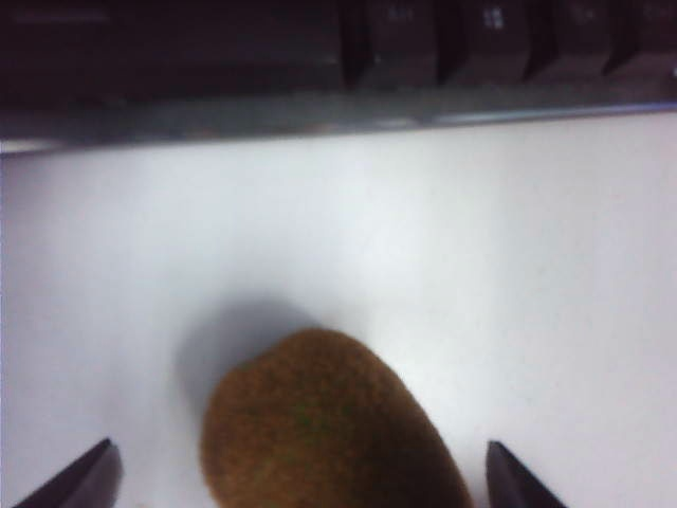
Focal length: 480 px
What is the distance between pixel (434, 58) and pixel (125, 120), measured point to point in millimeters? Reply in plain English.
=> My estimate is 74 millimetres.
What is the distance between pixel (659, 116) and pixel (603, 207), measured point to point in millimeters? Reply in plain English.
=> My estimate is 41 millimetres.
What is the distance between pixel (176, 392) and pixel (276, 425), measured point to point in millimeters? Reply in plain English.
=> My estimate is 43 millimetres.
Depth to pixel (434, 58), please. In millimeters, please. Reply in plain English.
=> I'd say 117 millimetres.
